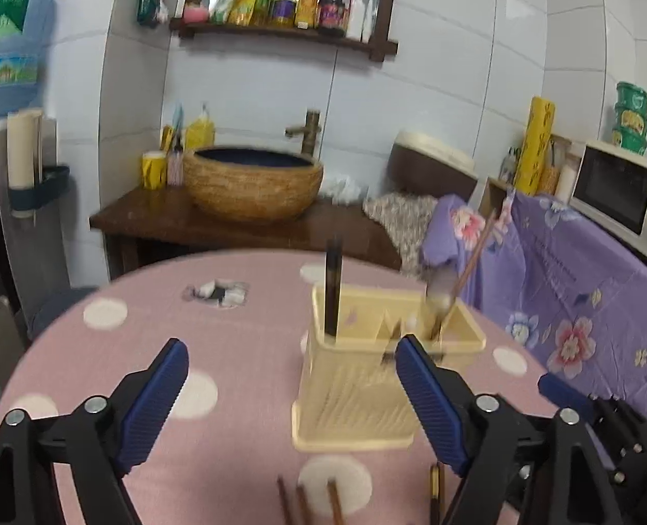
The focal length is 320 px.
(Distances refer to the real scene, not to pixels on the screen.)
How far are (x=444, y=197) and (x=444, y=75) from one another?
0.525 metres

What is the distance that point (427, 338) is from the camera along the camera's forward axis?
293 mm

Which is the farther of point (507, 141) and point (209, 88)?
point (507, 141)

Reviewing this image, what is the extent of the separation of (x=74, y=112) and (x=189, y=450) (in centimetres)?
82.6

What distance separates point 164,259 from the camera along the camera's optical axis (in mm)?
784

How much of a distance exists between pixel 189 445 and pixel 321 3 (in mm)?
1101

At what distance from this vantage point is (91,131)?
59.2cm

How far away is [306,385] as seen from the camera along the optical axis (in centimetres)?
24.9

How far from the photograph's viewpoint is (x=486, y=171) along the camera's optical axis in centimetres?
113.2

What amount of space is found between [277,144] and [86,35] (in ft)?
2.403

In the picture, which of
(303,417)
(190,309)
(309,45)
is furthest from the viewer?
(309,45)

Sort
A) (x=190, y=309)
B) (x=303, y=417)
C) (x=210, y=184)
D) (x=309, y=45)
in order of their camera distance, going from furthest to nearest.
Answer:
1. (x=309, y=45)
2. (x=210, y=184)
3. (x=190, y=309)
4. (x=303, y=417)

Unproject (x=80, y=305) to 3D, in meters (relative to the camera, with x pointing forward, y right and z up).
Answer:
(0.369, -0.361, -0.068)

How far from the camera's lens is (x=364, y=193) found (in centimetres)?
107.9

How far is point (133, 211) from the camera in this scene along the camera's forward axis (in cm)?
70.8

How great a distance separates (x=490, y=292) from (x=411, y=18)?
0.945 meters

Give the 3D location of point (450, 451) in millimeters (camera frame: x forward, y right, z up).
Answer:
(71, 36, -52)

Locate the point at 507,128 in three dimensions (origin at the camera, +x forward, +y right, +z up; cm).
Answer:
(104.9, 76.5, 53.3)

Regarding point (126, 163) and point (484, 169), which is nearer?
point (126, 163)

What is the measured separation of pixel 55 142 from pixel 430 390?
96.7cm

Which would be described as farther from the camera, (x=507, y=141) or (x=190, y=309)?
(x=507, y=141)

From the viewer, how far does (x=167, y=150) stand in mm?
941

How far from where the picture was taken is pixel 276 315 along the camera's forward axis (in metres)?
0.465
